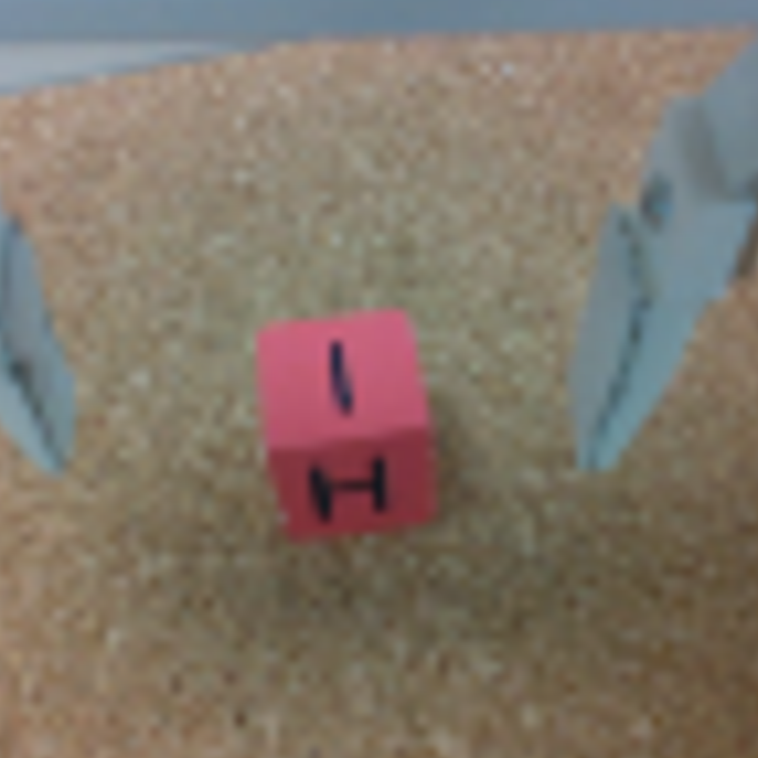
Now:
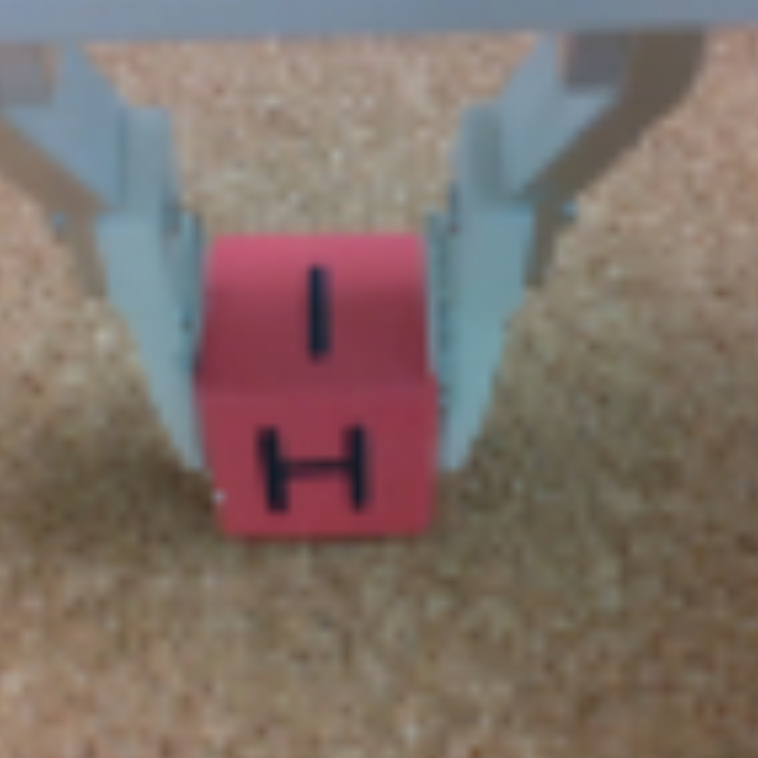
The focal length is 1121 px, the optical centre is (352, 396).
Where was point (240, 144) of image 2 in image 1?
[223, 212]
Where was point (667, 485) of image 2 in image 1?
[563, 463]
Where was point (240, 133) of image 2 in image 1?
[222, 202]
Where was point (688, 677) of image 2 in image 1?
[581, 596]
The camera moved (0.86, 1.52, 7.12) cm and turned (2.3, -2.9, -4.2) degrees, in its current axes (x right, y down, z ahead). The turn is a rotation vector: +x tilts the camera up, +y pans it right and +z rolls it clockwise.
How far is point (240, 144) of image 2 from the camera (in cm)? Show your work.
In image 1: (223, 212)
Lens distortion: small
With the camera's turn undone = (223, 212) rotated by (-2.3, 2.9, 4.2) degrees = (293, 252)
Shift in y = 252 - 144 = 108 px
Pixels from centre = 252 - 396 = -144 px
Depth = (focal length * move down - pixels from centre * move ahead) / shift = (1121 * 1.52 - (-144) * 7.12) / 108 = (1703.92 - (-1025.28)) / 108 = 2729.2 / 108 = 25.3 cm
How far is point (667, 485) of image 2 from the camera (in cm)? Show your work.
In image 1: (563, 463)
Lens distortion: small
With the camera's turn undone = (563, 463) rotated by (-2.3, 2.9, 4.2) degrees = (616, 527)
Shift in x = 616 - 667 = -51 px
Pixels from centre = 616 - 352 = 264 px
Depth = (focal length * move right - pixels from centre * move ahead) / shift = (1121 * 0.86 - 264 * 7.12) / (-51) = (964.06 - 1879.68) / (-51) = -915.62 / (-51) = 18.0 cm
